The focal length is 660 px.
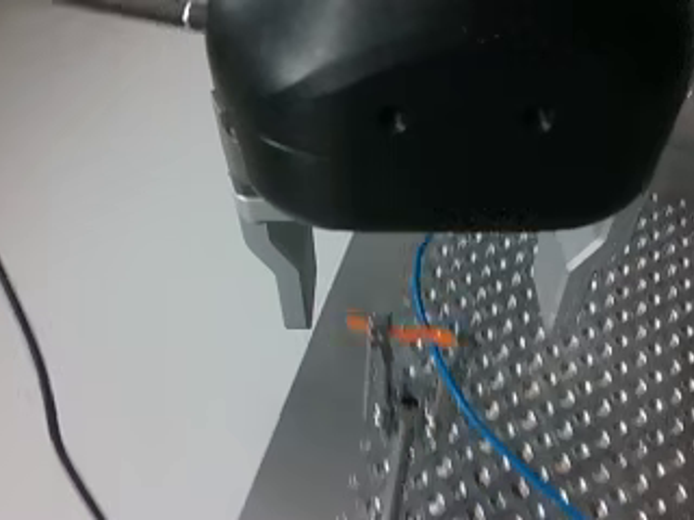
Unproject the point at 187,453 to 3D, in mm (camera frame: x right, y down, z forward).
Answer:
(-88, 108, 368)

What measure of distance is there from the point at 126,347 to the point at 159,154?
0.640 feet

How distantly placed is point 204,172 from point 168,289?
123 mm

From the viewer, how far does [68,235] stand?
0.492m

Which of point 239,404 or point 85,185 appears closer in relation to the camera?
point 239,404

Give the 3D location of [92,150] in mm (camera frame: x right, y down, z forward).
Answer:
(-208, -89, 556)

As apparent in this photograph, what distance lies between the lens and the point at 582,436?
35.3 cm

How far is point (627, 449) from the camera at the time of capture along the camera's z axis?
34.8 cm

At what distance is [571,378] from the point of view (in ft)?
1.239

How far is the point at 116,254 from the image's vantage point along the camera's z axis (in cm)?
48.0

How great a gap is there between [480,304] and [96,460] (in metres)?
0.241

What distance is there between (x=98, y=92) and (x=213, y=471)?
15.59 inches

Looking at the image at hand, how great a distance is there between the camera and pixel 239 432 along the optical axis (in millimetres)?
378

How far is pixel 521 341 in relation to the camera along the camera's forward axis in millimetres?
397

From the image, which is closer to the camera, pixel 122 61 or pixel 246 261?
pixel 246 261

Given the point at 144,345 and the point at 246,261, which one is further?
the point at 246,261

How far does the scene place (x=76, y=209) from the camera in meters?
0.510

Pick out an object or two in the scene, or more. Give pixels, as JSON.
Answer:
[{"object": "orange clip", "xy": [397, 330]}, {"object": "blue cable", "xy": [476, 423]}]
